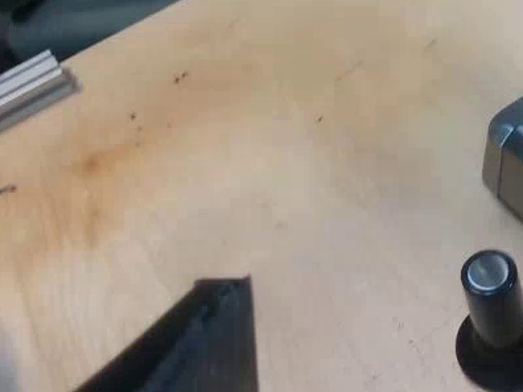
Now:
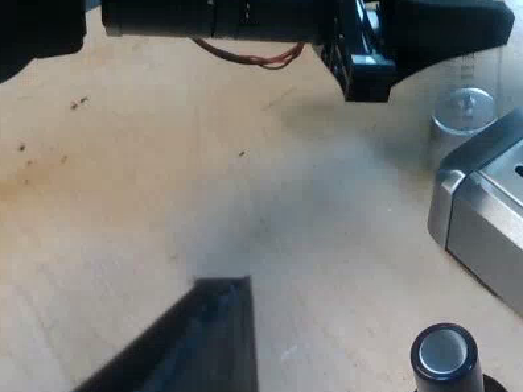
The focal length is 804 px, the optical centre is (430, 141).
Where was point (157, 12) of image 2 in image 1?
moved
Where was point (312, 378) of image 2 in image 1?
[381, 306]
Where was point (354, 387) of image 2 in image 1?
[417, 313]
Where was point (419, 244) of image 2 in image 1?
[475, 195]
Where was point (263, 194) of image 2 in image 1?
[339, 153]
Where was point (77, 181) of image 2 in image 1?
[180, 144]
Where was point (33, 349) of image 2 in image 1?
[148, 282]
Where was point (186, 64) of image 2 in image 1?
[271, 41]
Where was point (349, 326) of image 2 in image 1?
[413, 264]
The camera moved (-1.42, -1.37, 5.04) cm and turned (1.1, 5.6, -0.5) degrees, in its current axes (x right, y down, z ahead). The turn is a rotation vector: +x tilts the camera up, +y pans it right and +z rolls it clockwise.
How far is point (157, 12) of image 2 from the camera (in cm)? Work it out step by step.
Same point in image 1: it moved, so can't triangulate
Depth by eye ≈ 34.6 cm
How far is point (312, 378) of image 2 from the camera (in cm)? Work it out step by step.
Same point in image 1: (381, 306)
Lens distortion: small
With the camera's turn undone = (381, 306) rotated by (-1.1, -5.6, 0.5) degrees = (299, 323)
Parallax in y = 323 − 378 = -55 px
Pixels from centre = 323 − 141 = 182 px
Depth = (focal length × move down − pixels from centre × move ahead) ÷ parallax = (804 × (-1.37) − 182 × 5.04) ÷ (-55) = (-1101.48 − 917.28) ÷ (-55) = -2018.76 ÷ (-55) = 36.7 cm
